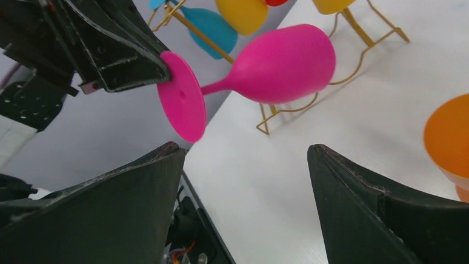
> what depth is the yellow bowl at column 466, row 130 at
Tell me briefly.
About 10.0 in.
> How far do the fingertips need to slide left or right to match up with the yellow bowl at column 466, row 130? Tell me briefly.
Close to 8.5 in to the right.
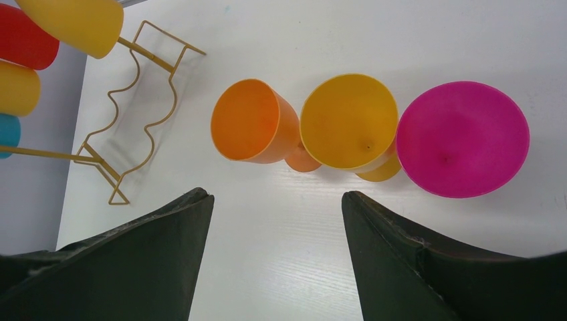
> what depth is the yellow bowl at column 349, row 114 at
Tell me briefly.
About 11.4 in.
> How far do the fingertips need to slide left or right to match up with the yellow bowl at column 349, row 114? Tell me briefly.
Close to 2.8 in to the right.
